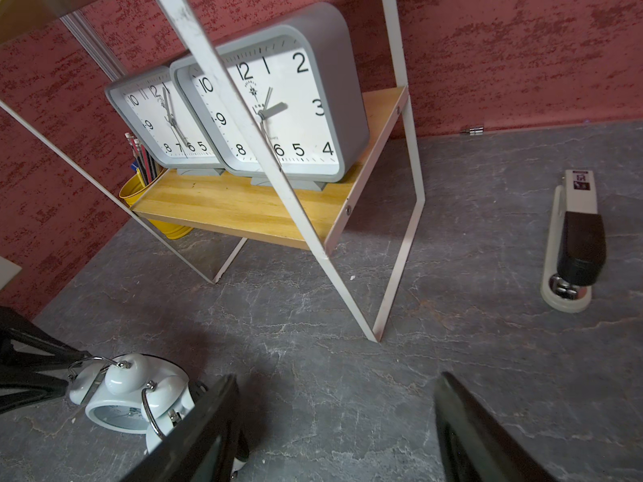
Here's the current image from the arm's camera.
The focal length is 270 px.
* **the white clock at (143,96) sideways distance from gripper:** left: 0.205 m
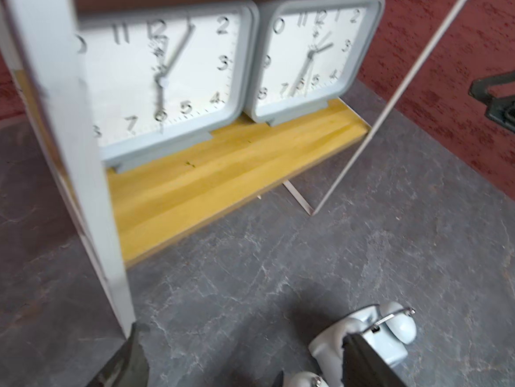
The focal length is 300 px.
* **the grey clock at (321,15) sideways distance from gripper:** right: 0.066 m
